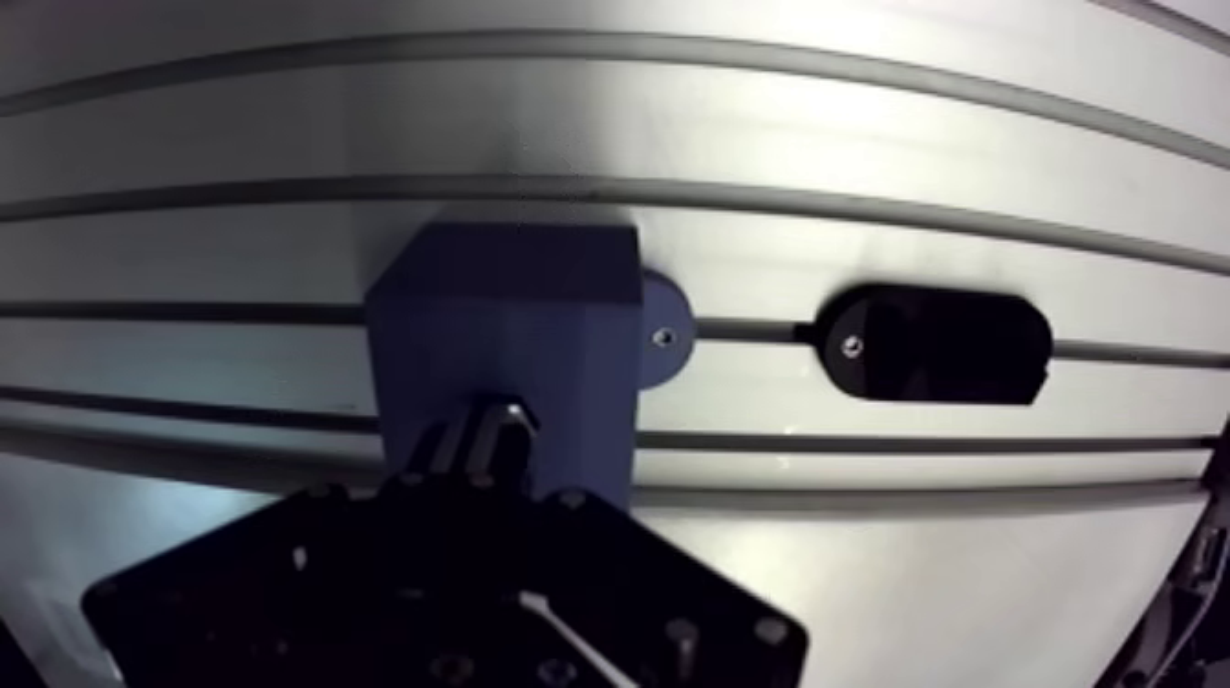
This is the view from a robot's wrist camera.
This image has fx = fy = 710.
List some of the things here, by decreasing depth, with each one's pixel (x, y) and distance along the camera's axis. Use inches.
black plastic part: [875, 341]; 9.6 in
black plastic part: [420, 582]; 4.0 in

